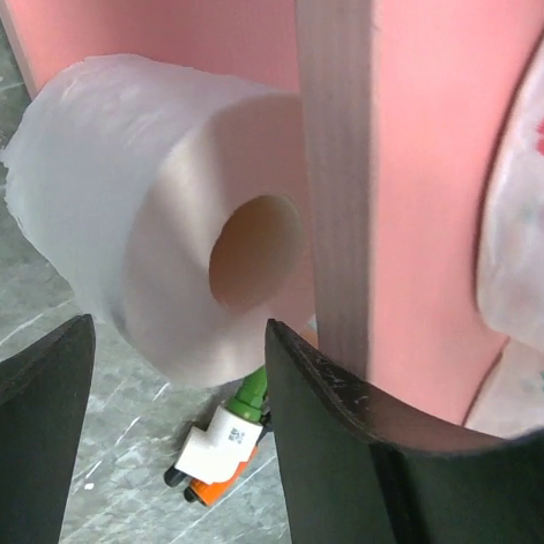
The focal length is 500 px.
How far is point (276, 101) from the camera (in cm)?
14.2
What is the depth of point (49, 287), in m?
0.27
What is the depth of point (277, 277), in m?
0.18
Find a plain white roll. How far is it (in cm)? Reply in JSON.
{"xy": [158, 192], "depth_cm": 13.3}
